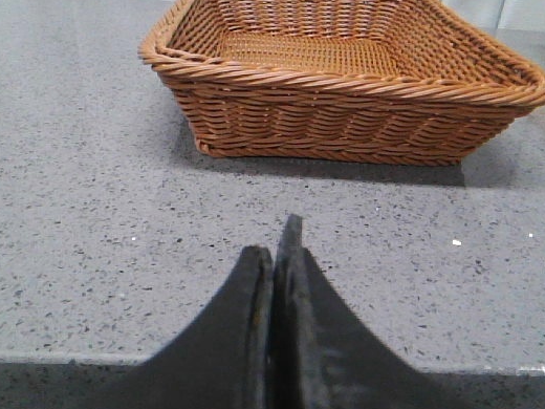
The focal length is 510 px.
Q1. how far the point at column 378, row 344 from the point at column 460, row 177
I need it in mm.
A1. 270 mm

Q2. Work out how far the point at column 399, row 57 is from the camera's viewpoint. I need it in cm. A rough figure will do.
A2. 49 cm

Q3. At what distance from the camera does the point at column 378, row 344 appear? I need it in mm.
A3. 74 mm

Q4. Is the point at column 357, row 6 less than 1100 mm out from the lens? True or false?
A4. true

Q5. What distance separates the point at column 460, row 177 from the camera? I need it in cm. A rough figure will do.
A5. 32 cm

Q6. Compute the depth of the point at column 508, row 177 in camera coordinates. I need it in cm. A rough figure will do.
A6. 33 cm

